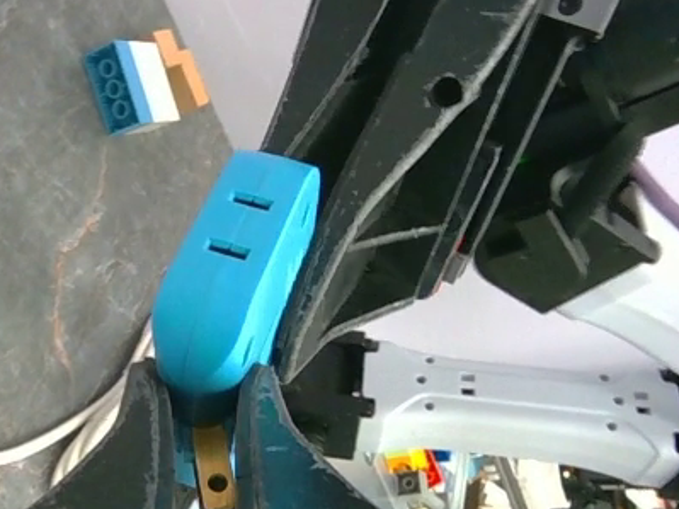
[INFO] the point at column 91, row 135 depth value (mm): 526
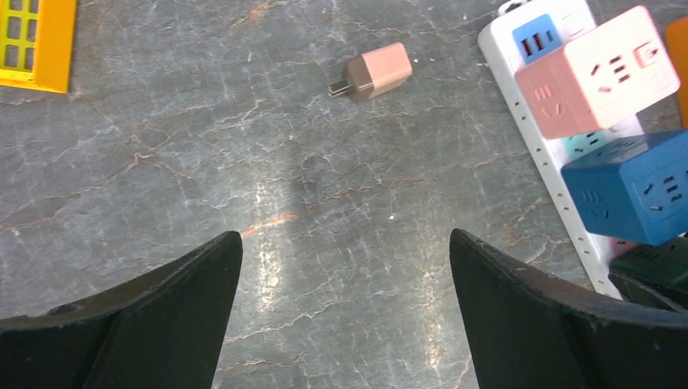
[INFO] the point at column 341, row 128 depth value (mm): 299
